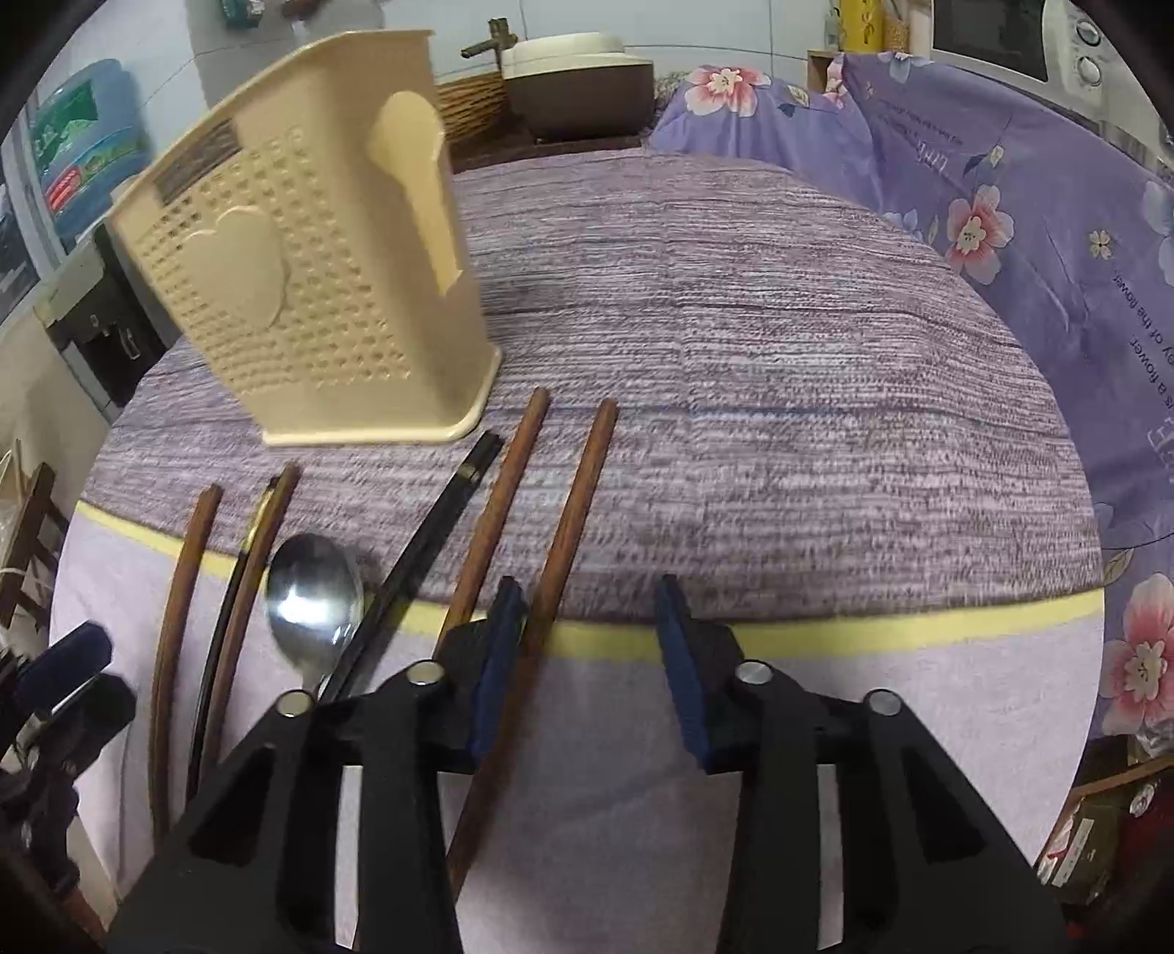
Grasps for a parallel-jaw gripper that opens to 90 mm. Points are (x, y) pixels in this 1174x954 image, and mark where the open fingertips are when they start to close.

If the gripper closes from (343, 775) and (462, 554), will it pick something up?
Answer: No

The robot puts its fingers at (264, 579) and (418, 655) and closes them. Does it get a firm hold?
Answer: Yes

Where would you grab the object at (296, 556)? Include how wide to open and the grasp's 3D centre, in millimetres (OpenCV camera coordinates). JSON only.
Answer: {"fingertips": [[263, 612], [376, 534]], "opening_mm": 59, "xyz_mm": [-100, 37, 141]}

